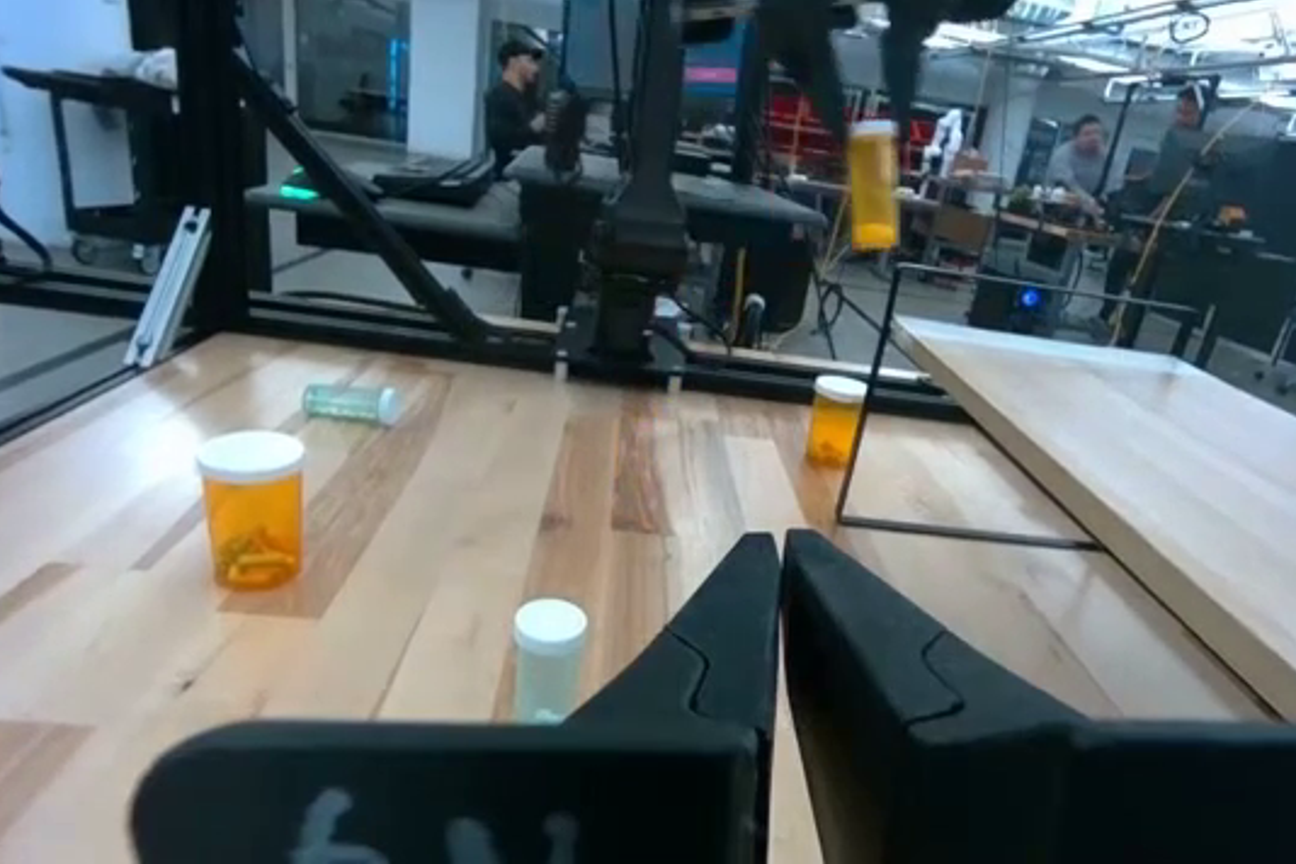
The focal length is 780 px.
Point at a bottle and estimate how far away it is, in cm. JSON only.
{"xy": [333, 401], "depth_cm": 57.8}
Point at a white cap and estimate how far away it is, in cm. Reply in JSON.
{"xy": [256, 455], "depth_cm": 36.3}
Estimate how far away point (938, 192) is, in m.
4.600
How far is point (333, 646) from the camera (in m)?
0.348
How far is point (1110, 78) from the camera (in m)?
4.369
